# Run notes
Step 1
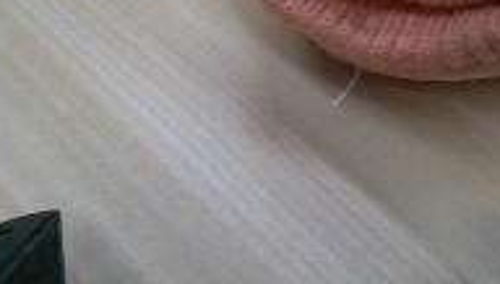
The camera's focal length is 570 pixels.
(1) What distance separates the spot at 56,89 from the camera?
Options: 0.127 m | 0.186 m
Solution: 0.127 m
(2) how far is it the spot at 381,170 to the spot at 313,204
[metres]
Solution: 0.017 m
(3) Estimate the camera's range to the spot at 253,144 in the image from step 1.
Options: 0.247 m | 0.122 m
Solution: 0.122 m
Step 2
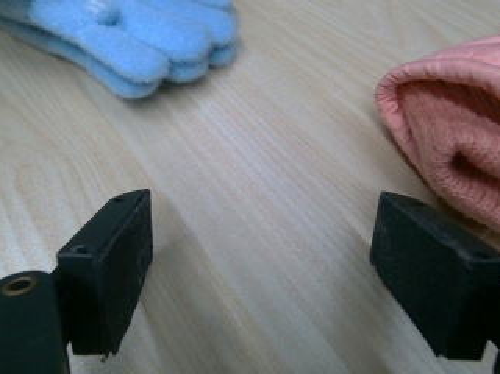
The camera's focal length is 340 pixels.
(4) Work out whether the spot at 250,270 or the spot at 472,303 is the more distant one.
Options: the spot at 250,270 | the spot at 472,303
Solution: the spot at 250,270
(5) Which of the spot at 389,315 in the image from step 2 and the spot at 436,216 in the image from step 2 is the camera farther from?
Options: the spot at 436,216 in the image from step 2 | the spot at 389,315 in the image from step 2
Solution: the spot at 389,315 in the image from step 2
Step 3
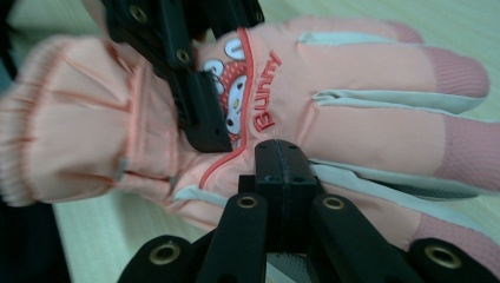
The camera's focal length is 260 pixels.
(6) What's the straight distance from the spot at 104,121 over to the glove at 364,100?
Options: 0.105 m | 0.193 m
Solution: 0.105 m
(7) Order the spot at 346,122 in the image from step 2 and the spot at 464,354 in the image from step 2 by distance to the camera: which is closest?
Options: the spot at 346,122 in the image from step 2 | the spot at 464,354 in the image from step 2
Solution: the spot at 464,354 in the image from step 2
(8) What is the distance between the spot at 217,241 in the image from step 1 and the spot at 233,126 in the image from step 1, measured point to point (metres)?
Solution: 0.027 m
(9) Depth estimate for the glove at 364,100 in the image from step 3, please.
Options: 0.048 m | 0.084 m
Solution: 0.084 m
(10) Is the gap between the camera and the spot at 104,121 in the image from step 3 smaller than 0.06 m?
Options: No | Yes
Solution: No
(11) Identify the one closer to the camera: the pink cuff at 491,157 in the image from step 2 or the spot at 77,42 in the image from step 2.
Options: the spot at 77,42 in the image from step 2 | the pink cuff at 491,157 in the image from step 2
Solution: the pink cuff at 491,157 in the image from step 2
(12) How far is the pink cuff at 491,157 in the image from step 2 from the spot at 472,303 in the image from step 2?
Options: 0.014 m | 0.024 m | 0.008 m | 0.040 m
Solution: 0.040 m
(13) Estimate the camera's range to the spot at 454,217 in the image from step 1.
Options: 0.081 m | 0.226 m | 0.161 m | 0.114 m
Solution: 0.114 m
